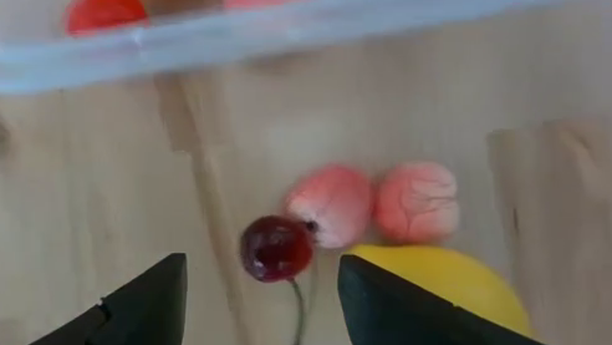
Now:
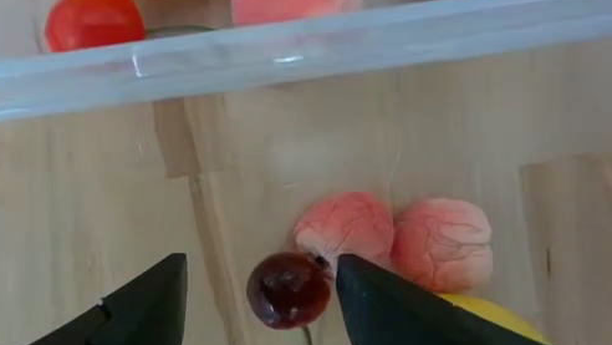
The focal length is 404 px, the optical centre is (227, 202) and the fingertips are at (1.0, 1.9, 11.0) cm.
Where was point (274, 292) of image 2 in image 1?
[262, 247]
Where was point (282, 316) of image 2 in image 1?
[271, 269]
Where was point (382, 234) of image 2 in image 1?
[363, 197]
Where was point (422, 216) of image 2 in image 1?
[397, 177]
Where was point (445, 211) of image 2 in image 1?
[418, 170]
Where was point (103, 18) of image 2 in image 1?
[114, 13]
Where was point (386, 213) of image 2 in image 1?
[366, 179]
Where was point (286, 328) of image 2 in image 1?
[274, 280]
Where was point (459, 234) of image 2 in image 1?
[429, 189]
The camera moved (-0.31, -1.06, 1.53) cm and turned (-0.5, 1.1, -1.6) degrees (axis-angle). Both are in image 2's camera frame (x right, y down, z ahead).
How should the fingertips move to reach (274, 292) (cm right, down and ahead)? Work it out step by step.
Match in image 1: (262, 247)
Lens distortion: small
Corrected for the turn = (262, 247) rotated by (0.5, -1.1, 1.6) degrees = (253, 244)
Shift in y = 244 − 292 = -48 px
Pixels from centre = 244 − 202 = 42 px
Depth = (focal length × move down − pixels from centre × move ahead) / shift = (404 × (-1.06) − 42 × 1.53) / (-48) = (-428.24 − 64.26) / (-48) = -492.5 / (-48) = 10.3 cm
Right of the camera = (x − centre x) × depth / focal length = (274 − 227) × 10.3 / 404 = 1.2 cm
Down from the camera = (y − centre y) × depth / focal length = (292 − 202) × 10.3 / 404 = 2.3 cm
Offset = (right, down, depth) − fingertips = (1.2, 2.3, 10.3) − (1.0, 1.9, 11.0) = (0.2, 0.4, -0.7) cm
Between the fingers? yes
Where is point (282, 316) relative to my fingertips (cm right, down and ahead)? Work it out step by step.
Match in image 1: (271, 269)
Lens distortion: small
Corrected for the turn = (271, 269) rotated by (0.5, -1.1, 1.6) degrees = (261, 266)
Shift in y = 266 − 316 = -50 px
Pixels from centre = 266 − 202 = 64 px
Depth = (focal length × move down − pixels from centre × move ahead) / shift = (404 × (-1.06) − 64 × 1.53) / (-50) = (-428.24 − 97.92) / (-50) = -526.16 / (-50) = 10.5 cm
Right of the camera = (x − centre x) × depth / focal length = (282 − 227) × 10.5 / 404 = 1.4 cm
Down from the camera = (y − centre y) × depth / focal length = (316 − 202) × 10.5 / 404 = 3.0 cm
Offset = (right, down, depth) − fingertips = (1.4, 3.0, 10.5) − (1.0, 1.9, 11.0) = (0.4, 1.1, -0.5) cm
Between the fingers? yes
